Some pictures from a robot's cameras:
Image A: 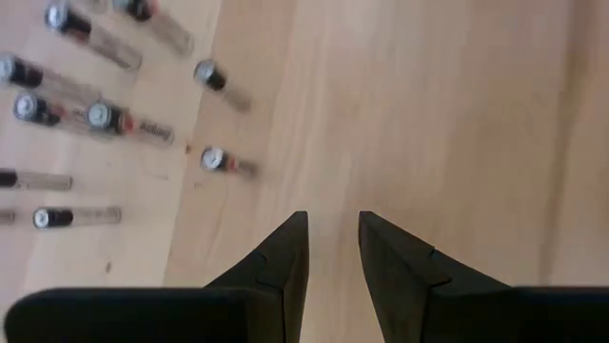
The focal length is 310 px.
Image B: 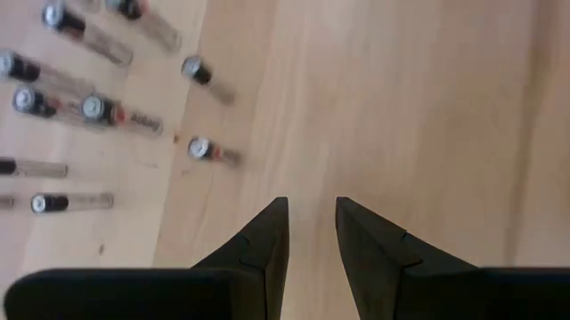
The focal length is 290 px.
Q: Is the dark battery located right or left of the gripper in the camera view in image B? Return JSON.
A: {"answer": "left"}
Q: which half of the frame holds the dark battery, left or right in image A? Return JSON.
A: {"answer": "left"}
